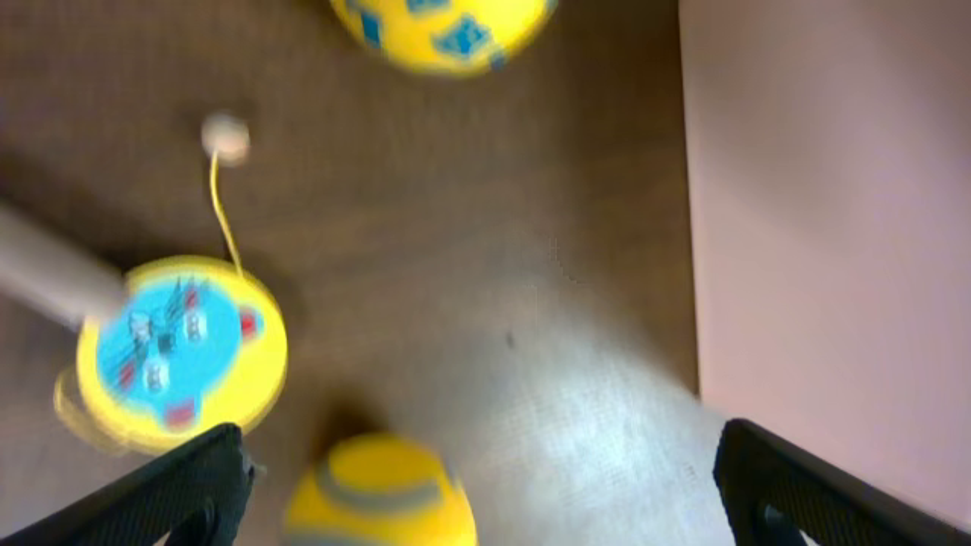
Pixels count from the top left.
Am I, at my fingertips, closer than 0.035 m to the yellow ball at <380, 495>?

No

